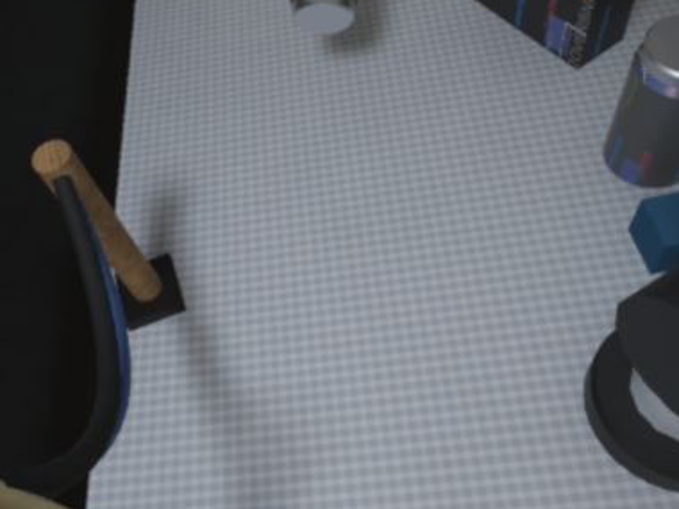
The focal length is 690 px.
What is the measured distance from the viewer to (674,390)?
1.369ft

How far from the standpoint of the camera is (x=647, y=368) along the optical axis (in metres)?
0.43

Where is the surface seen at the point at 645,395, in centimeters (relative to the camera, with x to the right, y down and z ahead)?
(20.7, 9.5, 48.8)

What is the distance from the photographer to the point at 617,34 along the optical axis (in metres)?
0.72

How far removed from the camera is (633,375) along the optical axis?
0.51m

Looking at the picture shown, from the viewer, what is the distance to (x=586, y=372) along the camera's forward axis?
552mm

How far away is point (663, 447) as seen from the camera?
1.616ft

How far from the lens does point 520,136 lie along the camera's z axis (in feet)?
2.24

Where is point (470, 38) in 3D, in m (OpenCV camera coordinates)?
(0.142, -0.236, 0.759)

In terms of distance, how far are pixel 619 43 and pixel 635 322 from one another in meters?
0.42

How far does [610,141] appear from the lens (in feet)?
2.07

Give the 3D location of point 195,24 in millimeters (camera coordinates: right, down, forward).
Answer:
(-176, -282, 823)

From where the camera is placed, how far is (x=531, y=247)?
0.62 meters
